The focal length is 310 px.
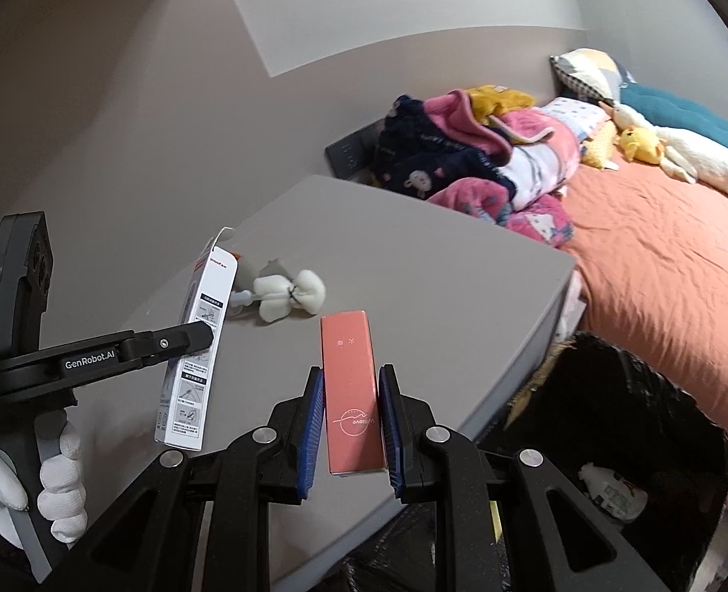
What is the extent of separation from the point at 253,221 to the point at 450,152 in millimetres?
366

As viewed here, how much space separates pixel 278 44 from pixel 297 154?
229 mm

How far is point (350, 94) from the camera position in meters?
0.541

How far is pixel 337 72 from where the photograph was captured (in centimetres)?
49.7

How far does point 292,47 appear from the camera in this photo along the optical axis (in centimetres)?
42.0

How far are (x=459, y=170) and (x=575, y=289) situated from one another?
1.160ft

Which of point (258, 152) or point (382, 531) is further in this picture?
point (258, 152)

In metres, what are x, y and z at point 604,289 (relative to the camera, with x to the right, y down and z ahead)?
(0.524, -0.015, 0.522)

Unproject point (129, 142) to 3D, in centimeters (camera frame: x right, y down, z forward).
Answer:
(-36.3, -24.1, 33.2)

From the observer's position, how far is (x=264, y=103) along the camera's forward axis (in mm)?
448

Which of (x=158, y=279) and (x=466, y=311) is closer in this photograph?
(x=466, y=311)

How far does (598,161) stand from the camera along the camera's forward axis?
77.4cm

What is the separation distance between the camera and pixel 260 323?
1.083 ft

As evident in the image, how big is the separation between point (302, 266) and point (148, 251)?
0.983ft

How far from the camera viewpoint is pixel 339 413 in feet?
0.340

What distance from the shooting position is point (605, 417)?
0.289 meters

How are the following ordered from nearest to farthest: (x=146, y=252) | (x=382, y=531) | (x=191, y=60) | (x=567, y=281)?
(x=382, y=531) → (x=567, y=281) → (x=191, y=60) → (x=146, y=252)

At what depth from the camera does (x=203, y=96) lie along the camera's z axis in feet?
1.235

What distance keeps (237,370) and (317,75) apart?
53.5 centimetres

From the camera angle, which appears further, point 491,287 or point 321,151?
point 321,151

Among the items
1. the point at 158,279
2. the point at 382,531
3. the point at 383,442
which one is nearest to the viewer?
the point at 383,442

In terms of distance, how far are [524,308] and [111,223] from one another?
57.7 centimetres

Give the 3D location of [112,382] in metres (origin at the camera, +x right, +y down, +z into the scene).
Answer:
(-0.386, 0.133, 0.344)
